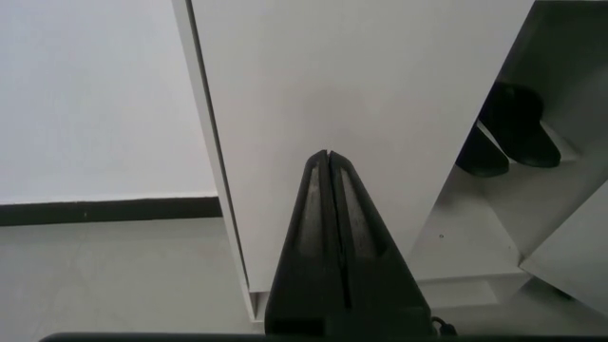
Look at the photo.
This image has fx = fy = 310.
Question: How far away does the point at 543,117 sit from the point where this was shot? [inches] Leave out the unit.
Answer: 19.9

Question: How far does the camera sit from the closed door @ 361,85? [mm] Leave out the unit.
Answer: 242

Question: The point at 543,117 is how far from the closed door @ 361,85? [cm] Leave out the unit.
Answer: 44.2

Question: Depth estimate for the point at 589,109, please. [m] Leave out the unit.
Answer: 0.432

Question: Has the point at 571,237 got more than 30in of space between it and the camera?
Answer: no

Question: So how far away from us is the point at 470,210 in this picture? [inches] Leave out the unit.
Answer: 25.1

